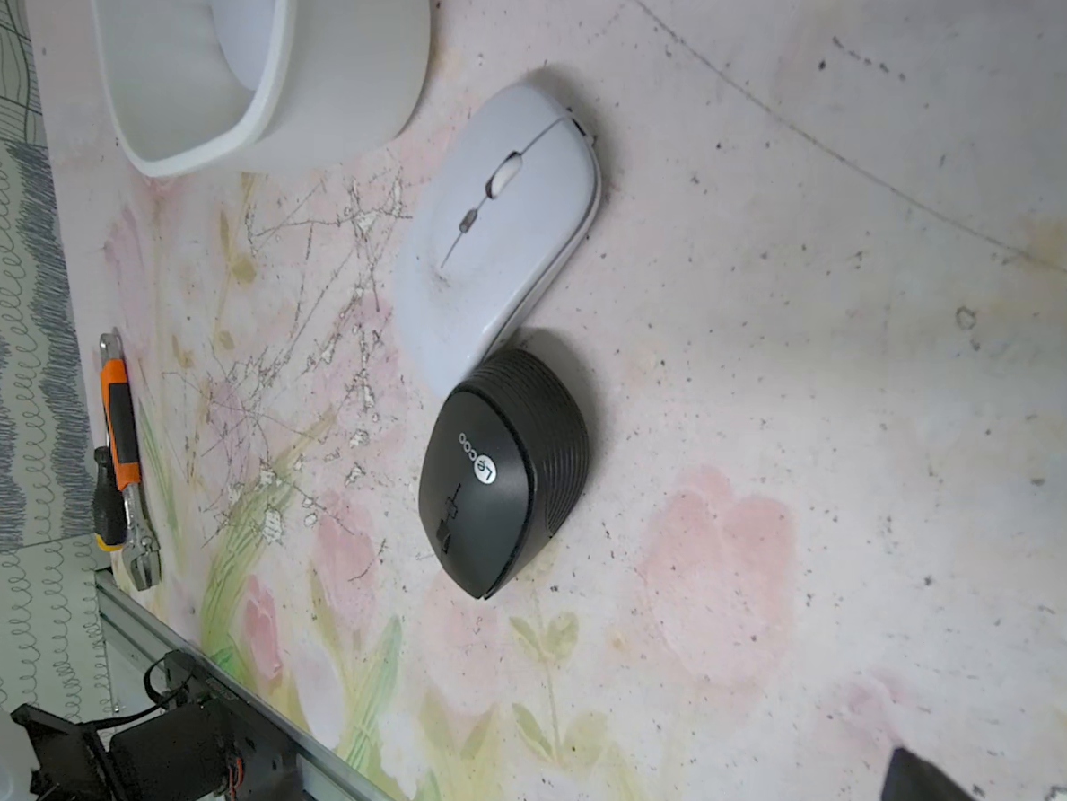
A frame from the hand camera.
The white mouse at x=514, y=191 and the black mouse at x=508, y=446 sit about 7.5 cm from each other.
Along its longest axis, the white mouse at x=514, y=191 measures 10.1 cm.
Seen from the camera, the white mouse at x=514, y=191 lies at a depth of 19.0 cm.
